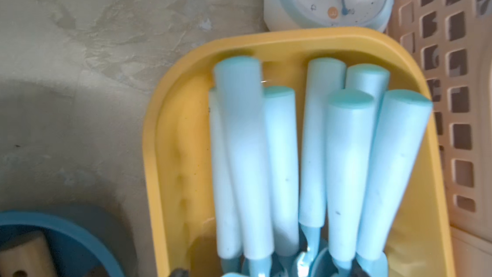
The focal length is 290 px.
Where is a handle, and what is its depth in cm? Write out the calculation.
Location: (406, 108)
Endpoints: (360, 256), (411, 91)
Size in pixels = sqrt((411 - 360)^2 + (256 - 91)^2) = 173 px
Physical size: about 9.5 cm
Distance from the camera = focal length * physical size / size in pixels = 290 * 9.5 / 173 = 15.9 cm
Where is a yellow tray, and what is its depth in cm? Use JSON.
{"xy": [409, 255], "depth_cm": 19.6}
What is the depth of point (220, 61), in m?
0.145
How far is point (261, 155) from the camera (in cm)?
14.9
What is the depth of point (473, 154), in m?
0.165
